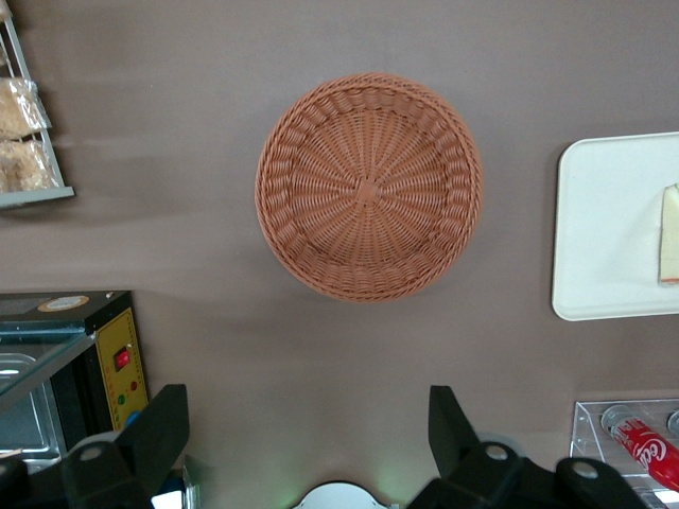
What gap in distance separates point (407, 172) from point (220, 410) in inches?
19.09

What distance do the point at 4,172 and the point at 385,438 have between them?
26.60 inches

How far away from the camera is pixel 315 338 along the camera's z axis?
25.30 inches

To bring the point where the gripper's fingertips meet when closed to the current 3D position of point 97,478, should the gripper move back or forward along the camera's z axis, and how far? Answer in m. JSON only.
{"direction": "back", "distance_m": 0.068}

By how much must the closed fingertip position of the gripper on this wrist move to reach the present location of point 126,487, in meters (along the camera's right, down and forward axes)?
(-0.034, -0.004, -0.077)

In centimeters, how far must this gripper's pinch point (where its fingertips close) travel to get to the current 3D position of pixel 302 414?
55.5

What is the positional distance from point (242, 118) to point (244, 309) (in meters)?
0.279

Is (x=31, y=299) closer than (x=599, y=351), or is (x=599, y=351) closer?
(x=31, y=299)

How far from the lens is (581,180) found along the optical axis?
1.875ft

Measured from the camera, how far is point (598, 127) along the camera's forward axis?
55.5cm

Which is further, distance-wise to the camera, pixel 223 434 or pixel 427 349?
pixel 223 434

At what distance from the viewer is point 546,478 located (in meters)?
0.101

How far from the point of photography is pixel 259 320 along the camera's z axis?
0.636 meters

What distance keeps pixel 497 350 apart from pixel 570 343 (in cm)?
11.4

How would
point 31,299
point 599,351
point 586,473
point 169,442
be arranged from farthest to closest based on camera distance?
point 599,351, point 31,299, point 169,442, point 586,473

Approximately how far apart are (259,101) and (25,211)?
15.03 inches

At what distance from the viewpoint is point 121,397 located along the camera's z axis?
0.579 meters

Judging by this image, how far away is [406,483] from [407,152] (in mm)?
555

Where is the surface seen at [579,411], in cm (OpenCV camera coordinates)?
(38.6, 24.7, 66.4)

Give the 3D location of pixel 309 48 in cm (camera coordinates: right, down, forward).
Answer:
(-4.3, -27.8, 53.6)

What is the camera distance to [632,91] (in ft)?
1.781

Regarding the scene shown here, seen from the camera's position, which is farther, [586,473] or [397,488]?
[397,488]

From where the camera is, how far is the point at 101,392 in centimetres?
53.8

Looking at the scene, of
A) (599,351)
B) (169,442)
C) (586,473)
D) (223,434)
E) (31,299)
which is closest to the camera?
(586,473)

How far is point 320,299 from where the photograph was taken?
2.052 ft

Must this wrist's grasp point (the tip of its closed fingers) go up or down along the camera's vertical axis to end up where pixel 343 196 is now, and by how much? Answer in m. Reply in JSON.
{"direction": "up", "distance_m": 0.140}

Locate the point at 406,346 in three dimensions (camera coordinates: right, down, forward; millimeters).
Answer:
(101, 135, 643)
